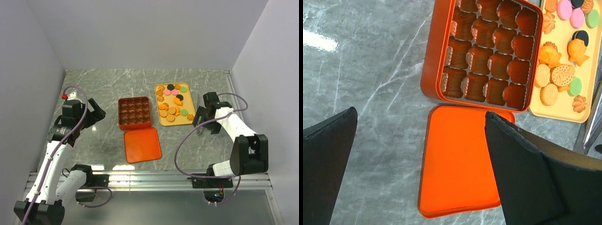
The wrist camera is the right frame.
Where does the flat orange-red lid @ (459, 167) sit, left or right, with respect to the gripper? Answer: right
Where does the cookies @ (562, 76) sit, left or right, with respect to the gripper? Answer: right
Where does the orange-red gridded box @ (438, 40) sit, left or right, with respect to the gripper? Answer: right
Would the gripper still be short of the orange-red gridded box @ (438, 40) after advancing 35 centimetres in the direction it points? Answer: No.
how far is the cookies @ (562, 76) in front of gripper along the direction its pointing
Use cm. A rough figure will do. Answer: 25
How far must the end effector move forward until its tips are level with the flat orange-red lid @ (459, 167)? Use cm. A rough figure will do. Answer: 6
